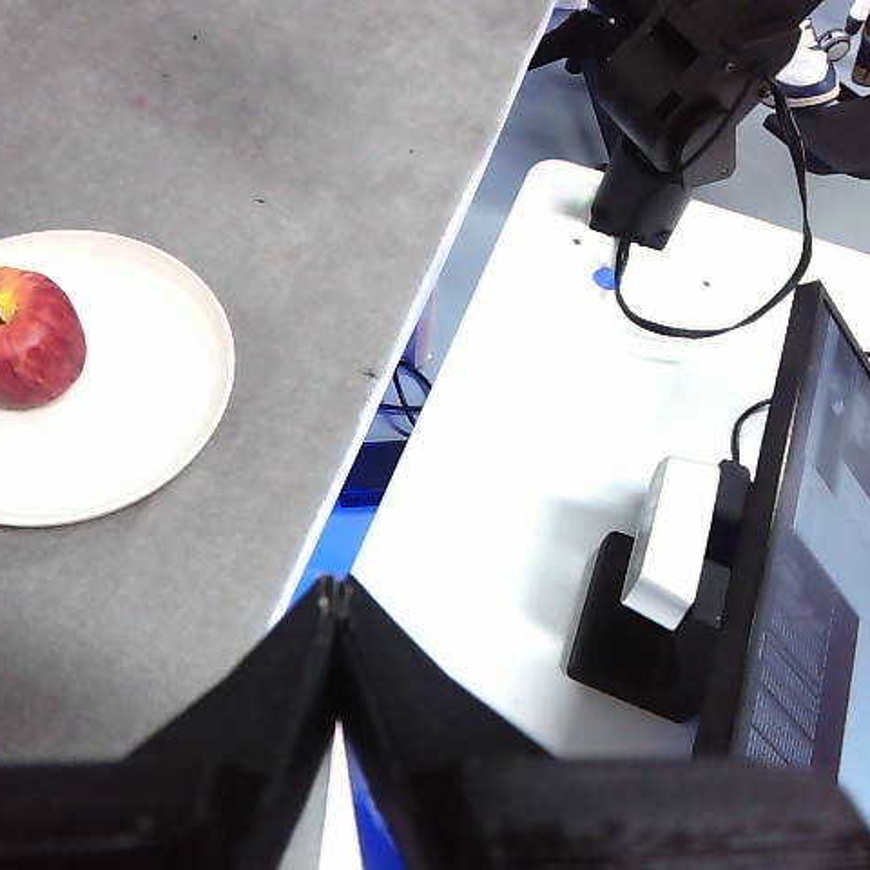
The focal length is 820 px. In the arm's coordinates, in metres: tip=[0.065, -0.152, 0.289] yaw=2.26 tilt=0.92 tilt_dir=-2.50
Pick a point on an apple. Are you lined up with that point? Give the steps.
Apple: pixel (9, 327)
Going straight down, the gripper lands at: (301, 832)
Error right in the image ≈ -0.161 m
Error up in the image ≈ 0.238 m
Image right, in the arm's axes = (cos(yaw), sin(yaw)) = (cos(2.26), sin(2.26)) = (-0.636, 0.772)
Image up, in the arm's axes = (-sin(yaw), cos(yaw)) = (-0.772, -0.636)
Move = error right · image right + error up · image up = -0.161 · (-0.636, 0.772) + 0.238 · (-0.772, -0.636) = (-0.081, -0.276) m
New position = tip + move = (0.065, -0.152) + (-0.081, -0.276) = (-0.016, -0.428) m
Length of the move = √((-0.081)² + (-0.276)²) = 0.288 m
Lined up (within 0.02 m)? 0.288 ≥ 0.02, so no
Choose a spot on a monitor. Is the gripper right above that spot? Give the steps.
Monitor: pixel (803, 693)
Going straight down, the gripper lands at: (301, 832)
Error right in the image ≈ 0.197 m
Error up in the image ≈ 0.040 m
Image right, in the arm's axes = (cos(yaw), sin(yaw)) = (cos(2.26), sin(2.26)) = (-0.636, 0.772)
Image up, in the arm's axes = (-sin(yaw), cos(yaw)) = (-0.772, -0.636)
Move = error right · image right + error up · image up = 0.197 · (-0.636, 0.772) + 0.040 · (-0.772, -0.636) = (-0.156, 0.127) m
New position = tip + move = (0.065, -0.152) + (-0.156, 0.127) = (-0.091, -0.025) m
Length of the move = √((-0.156)² + 0.127²) = 0.201 m
Lined up (within 0.02 m)? 0.201 ≥ 0.02, so no
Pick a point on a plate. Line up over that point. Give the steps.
Plate: pixel (78, 457)
Going straight down, the gripper lands at: (301, 832)
Error right in the image ≈ -0.128 m
Error up in the image ≈ 0.189 m
Image right, in the arm's axes = (cos(yaw), sin(yaw)) = (cos(2.26), sin(2.26)) = (-0.636, 0.772)
Image up, in the arm's axes = (-sin(yaw), cos(yaw)) = (-0.772, -0.636)
Move = error right · image right + error up · image up = -0.128 · (-0.636, 0.772) + 0.189 · (-0.772, -0.636) = (-0.065, -0.219) m
New position = tip + move = (0.065, -0.152) + (-0.065, -0.219) = (0.000, -0.371) m
Length of the move = √((-0.065)² + (-0.219)²) = 0.228 m
Lined up before moving (within 0.02 m)? 0.228 ≥ 0.02, so no
